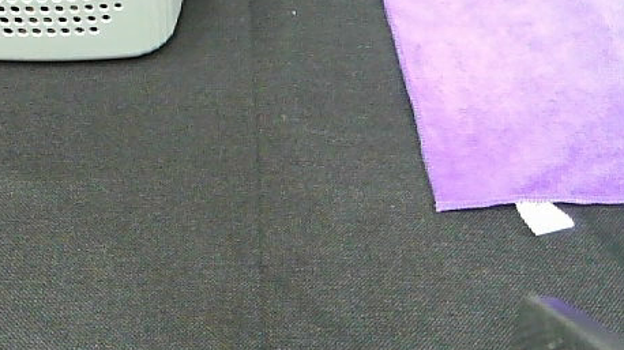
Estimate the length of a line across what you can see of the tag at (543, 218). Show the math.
Physical span ≈ 2.9 cm
Endpoints: (522, 218), (571, 218)
Span in pixels = 571 - 522 = 49 px
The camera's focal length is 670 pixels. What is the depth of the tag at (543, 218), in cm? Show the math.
Depth = focal length * physical span / span in pixels = 670 * 2.9 / 49 = 39.7 cm
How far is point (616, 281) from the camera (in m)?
0.376
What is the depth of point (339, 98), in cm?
46.4
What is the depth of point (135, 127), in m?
0.446
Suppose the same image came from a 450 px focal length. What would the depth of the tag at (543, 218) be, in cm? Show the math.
Depth = focal length * physical span / span in pixels = 450 * 2.9 / 49 = 26.6 cm
